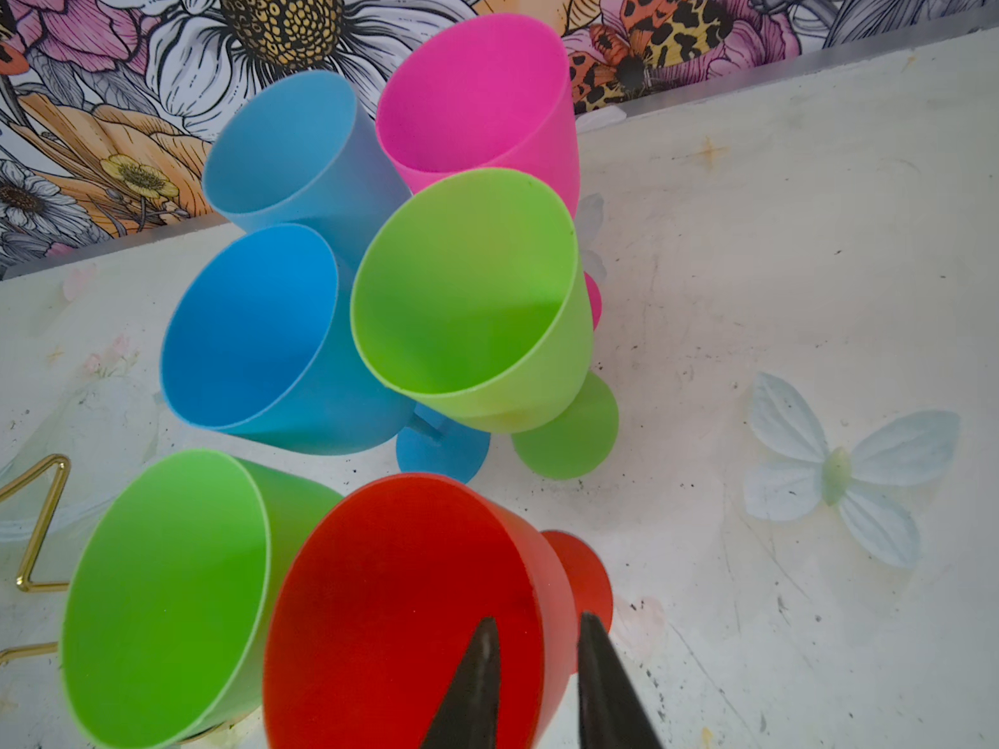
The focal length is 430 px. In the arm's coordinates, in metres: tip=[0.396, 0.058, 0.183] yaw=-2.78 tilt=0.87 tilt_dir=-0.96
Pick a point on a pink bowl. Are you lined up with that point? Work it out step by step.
Pink bowl: at (474, 102)
Going straight down, the gripper lands at: (544, 633)
Gap right in the picture ≈ -0.040 m
Gap up in the picture ≈ 0.215 m
Picture right, in the arm's axes = (cos(yaw), sin(yaw)) = (cos(-2.78), sin(-2.78)) = (-0.935, -0.354)
Picture up, in the arm's axes = (-sin(yaw), cos(yaw)) = (0.354, -0.935)
Move = gap right × picture right + gap up × picture up = -0.040 × (-0.935, -0.354) + 0.215 × (0.354, -0.935) = (0.114, -0.187) m
New position = tip + move = (0.396, 0.058) + (0.114, -0.187) = (0.510, -0.129) m
Length of the move = √(0.114² + (-0.187)²) = 0.219 m
Lined up (within 0.02 m)? 0.219 ≥ 0.02, so no
